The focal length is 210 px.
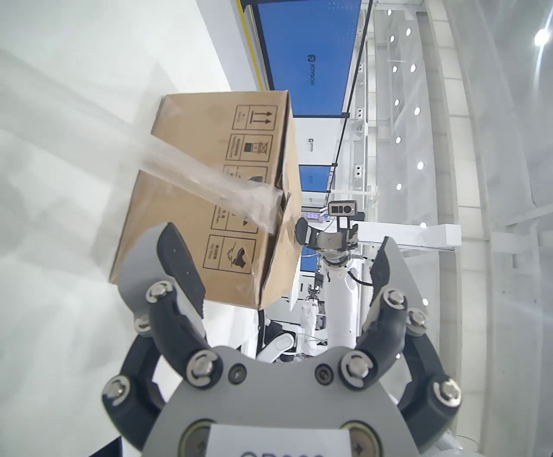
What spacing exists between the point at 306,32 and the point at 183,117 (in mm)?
2483

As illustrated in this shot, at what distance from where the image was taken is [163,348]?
66 millimetres

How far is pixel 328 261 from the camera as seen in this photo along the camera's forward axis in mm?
499

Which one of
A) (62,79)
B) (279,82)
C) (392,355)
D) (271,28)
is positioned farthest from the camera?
(279,82)

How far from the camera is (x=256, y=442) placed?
4.9cm

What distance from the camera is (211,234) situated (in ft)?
0.69

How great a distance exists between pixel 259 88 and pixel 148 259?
293.9cm

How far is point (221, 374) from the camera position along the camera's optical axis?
6.1cm

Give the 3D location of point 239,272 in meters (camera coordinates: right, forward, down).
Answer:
(-0.040, 0.197, 0.042)

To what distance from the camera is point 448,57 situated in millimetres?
5817

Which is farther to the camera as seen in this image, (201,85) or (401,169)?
(401,169)

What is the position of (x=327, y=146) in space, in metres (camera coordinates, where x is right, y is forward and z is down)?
(0.799, 3.626, -1.436)

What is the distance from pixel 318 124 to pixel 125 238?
134.48 inches

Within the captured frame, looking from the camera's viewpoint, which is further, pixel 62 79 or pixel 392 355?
pixel 62 79

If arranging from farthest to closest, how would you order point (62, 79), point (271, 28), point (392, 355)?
point (271, 28) → point (62, 79) → point (392, 355)

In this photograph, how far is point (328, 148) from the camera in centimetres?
366.8

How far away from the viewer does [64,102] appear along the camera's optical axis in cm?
15.4

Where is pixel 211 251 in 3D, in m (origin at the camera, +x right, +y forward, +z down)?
(-0.070, 0.204, 0.023)

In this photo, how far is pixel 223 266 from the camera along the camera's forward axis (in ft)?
0.65

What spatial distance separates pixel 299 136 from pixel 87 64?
363.7cm

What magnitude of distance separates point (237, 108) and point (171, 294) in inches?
9.53

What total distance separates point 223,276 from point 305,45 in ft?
8.91

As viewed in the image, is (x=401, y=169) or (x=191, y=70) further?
(x=401, y=169)
